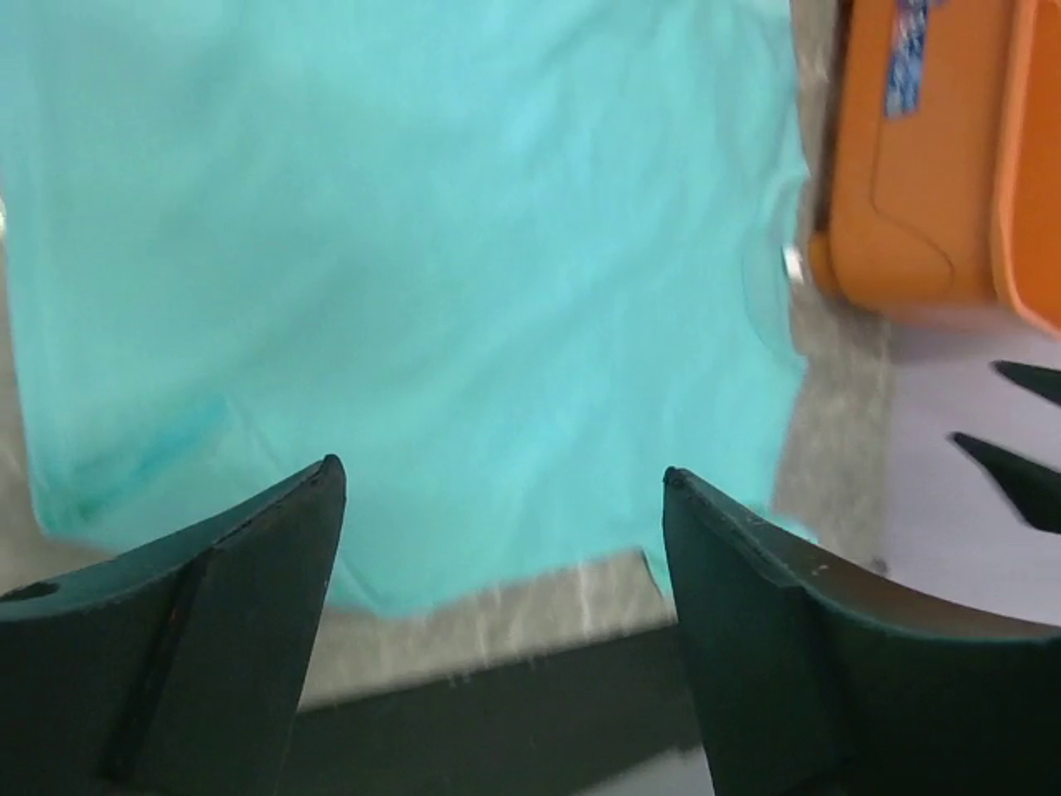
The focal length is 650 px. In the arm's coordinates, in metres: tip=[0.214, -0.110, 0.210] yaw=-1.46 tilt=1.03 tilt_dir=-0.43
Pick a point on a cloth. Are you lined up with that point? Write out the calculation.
Cloth: pixel (455, 247)
Where the gripper would land, going straight down: (242, 418)
Offset right in the picture ≈ 0.116 m
Offset up in the picture ≈ 0.093 m
Picture right, in the arm's axes = (cos(yaw), sin(yaw)) = (cos(-1.46), sin(-1.46)) = (0.111, -0.994)
Picture up, in the arm's axes = (-sin(yaw), cos(yaw)) = (0.994, 0.111)
Move = offset right × picture right + offset up × picture up = 0.116 × (0.111, -0.994) + 0.093 × (0.994, 0.111) = (0.105, -0.105) m
Goal = tip + move = (0.214, -0.110) + (0.105, -0.105) = (0.319, -0.215) m
Length of the move = √(0.105² + (-0.105)²) = 0.148 m
Lined up (within 0.02 m)? 0.148 ≥ 0.02, so no
